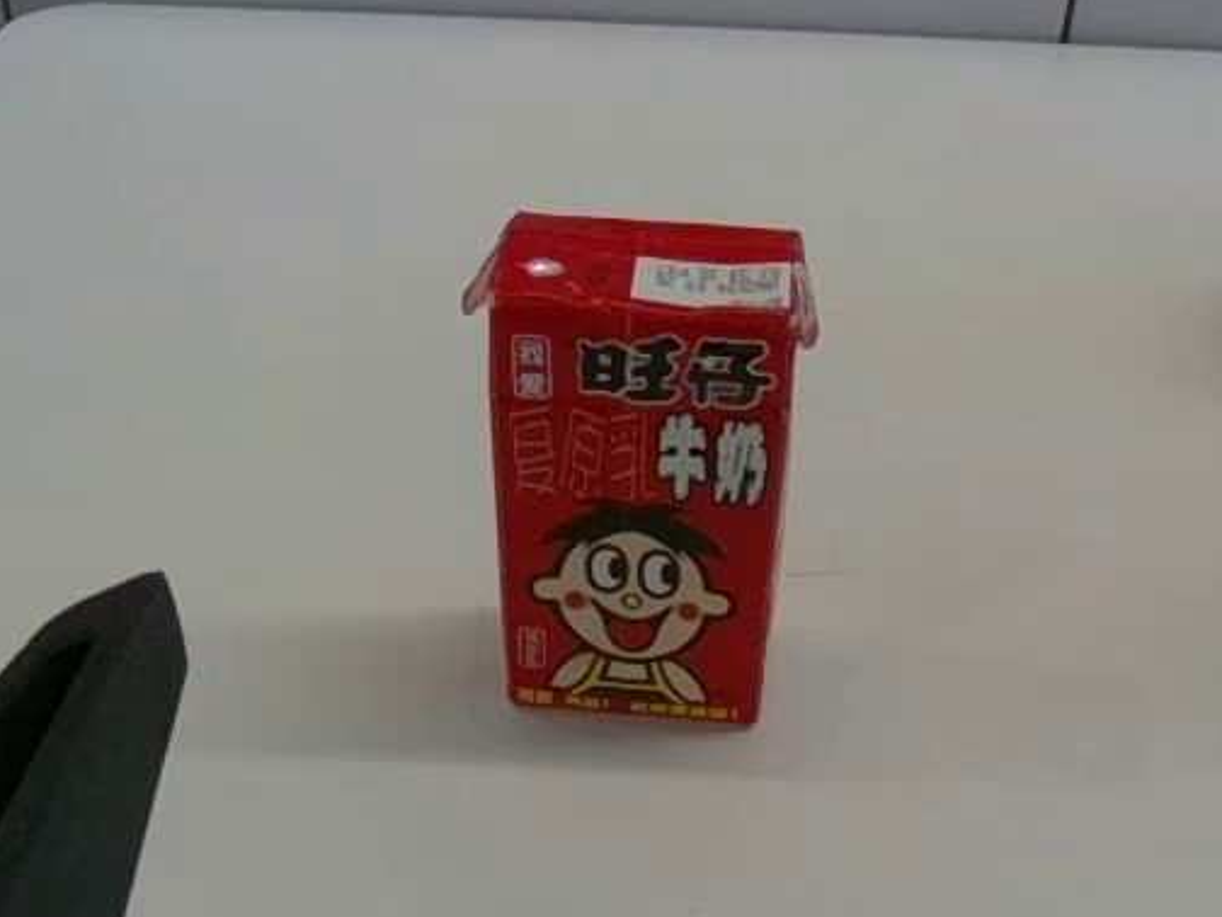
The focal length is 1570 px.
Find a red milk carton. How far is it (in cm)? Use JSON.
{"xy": [655, 321], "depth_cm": 24.3}
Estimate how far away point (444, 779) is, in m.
0.283
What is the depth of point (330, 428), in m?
0.371
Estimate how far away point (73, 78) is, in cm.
52.9
